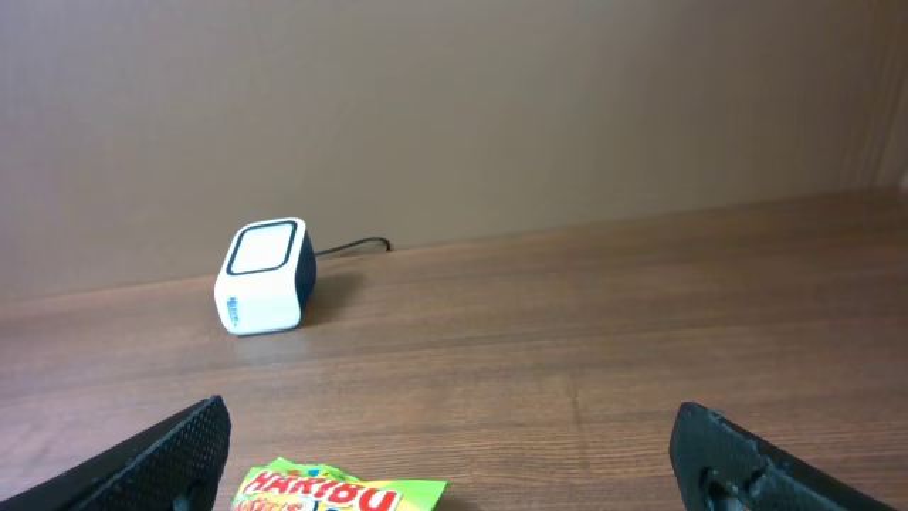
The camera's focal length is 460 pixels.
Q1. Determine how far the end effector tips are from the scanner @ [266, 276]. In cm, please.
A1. About 44 centimetres straight-line.

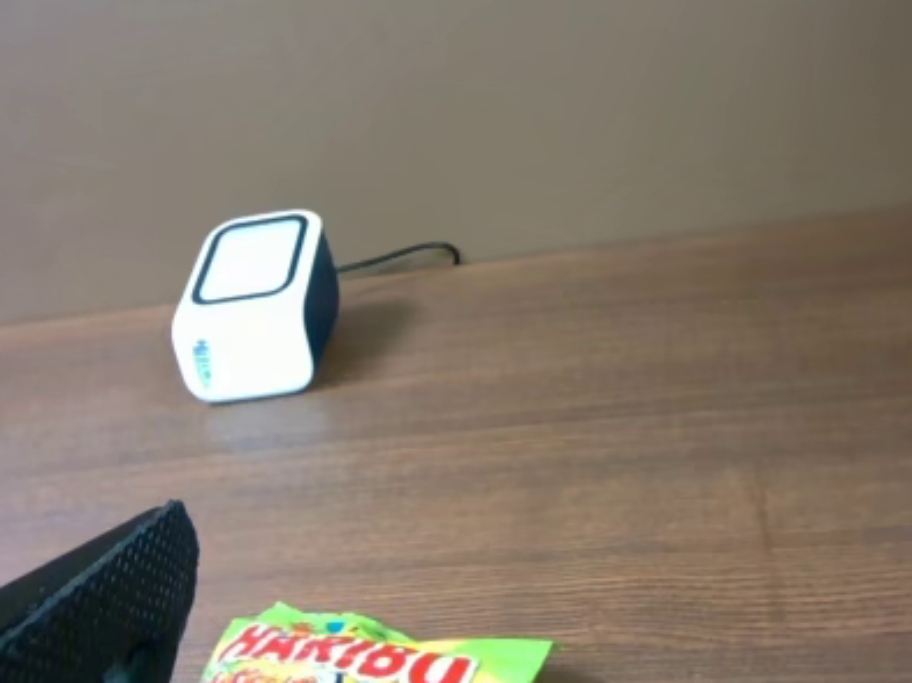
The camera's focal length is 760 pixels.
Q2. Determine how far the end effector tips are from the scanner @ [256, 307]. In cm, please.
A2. About 43 centimetres straight-line.

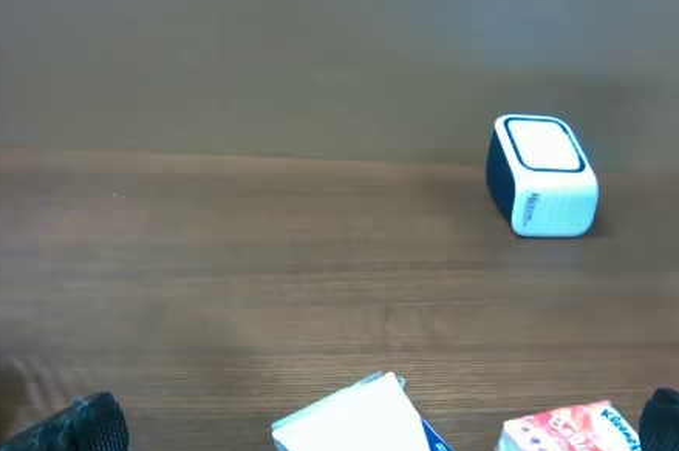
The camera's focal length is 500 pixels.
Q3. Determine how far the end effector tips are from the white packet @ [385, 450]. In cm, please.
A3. About 17 centimetres straight-line.

